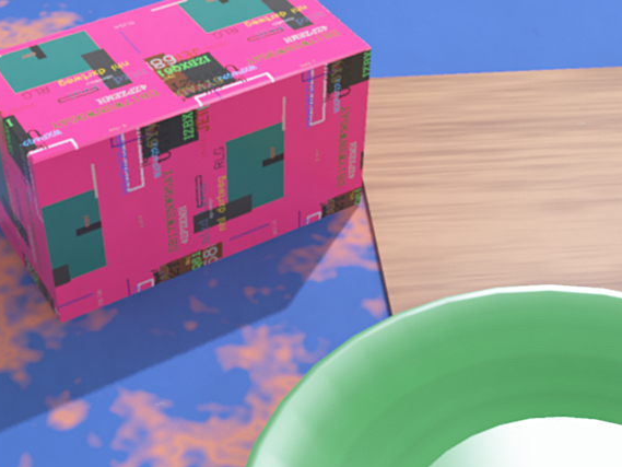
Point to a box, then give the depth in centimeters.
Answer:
(169, 136), 39.4 centimeters

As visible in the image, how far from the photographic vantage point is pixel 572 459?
1.224 feet

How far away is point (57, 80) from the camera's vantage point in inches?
15.81

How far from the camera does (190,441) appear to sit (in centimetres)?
38.3

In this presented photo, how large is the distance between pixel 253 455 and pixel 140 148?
109mm

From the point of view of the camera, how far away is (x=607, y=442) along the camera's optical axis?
0.378 metres

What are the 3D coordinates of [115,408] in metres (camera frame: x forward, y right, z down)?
(0.392, -0.065, 0.058)

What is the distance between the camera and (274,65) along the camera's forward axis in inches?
16.19

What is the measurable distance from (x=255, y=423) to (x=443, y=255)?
0.105 m

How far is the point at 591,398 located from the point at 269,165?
0.140m

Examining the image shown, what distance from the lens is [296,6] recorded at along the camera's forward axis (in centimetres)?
44.0

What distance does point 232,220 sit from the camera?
436 millimetres

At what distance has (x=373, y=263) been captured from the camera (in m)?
0.447

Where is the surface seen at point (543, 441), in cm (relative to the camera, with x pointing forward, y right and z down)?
(37.8, 7.5, 6.7)

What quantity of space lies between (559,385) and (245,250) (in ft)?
0.427
